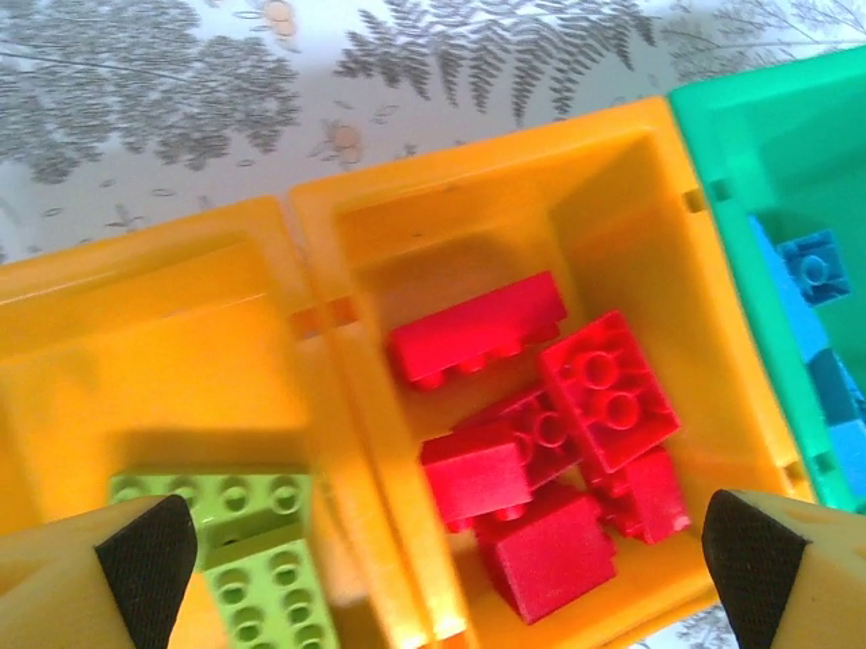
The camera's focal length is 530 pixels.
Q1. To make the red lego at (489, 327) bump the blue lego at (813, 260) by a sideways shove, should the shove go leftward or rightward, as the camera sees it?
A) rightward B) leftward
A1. A)

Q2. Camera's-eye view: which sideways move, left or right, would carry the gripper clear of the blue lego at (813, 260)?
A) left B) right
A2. A)

